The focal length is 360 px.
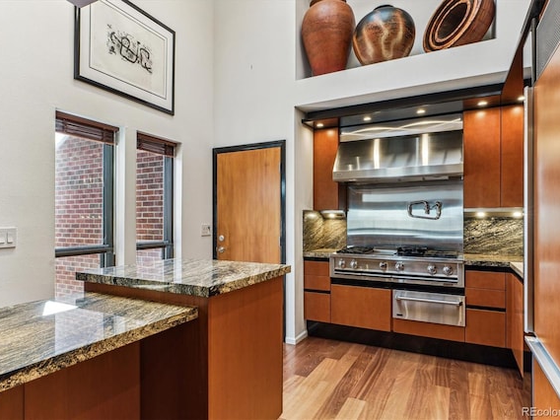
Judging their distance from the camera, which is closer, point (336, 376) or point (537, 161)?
point (537, 161)

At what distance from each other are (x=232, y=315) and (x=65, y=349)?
0.71 metres

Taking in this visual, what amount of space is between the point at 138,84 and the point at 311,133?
180 cm

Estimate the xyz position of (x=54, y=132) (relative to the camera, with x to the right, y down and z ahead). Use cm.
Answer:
(-155, -53, 244)

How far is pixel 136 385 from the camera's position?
1.63 metres

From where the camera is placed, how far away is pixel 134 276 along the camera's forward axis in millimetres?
1649

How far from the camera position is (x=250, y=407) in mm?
1714

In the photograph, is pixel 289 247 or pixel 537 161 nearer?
pixel 537 161

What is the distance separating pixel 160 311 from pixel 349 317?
246cm

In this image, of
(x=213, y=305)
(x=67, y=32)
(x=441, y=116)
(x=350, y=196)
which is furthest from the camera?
(x=350, y=196)

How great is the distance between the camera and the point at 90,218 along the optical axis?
283 centimetres

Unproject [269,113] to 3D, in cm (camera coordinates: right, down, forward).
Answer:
(-11, -99, 374)

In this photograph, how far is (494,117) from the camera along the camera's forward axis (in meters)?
3.23

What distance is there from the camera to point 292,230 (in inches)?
141

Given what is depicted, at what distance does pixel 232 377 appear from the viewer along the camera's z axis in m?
1.58

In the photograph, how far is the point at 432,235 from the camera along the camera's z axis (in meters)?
3.76

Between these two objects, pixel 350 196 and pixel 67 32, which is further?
pixel 350 196

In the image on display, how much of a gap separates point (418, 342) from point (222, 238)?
2.21 metres

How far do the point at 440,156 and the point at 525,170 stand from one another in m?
1.82

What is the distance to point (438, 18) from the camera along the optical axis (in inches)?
129

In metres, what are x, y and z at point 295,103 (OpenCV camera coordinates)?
(0.15, -1.06, 3.59)

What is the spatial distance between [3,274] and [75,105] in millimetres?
1234

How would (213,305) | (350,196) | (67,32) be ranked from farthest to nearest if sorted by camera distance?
(350,196)
(67,32)
(213,305)
